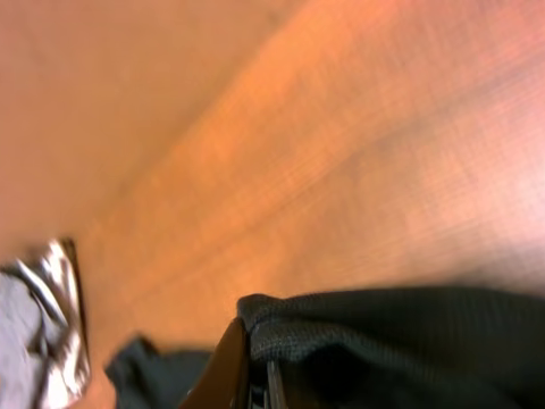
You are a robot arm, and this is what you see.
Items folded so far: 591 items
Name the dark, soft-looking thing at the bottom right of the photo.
Black fabric

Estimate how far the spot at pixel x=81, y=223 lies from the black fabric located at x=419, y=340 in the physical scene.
54.9 centimeters

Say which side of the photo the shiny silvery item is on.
The left side

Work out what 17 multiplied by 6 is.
17 multiplied by 6 is 102.

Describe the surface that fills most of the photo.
It is a smooth, orange-brown surface that looks like wood.

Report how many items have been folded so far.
591 items

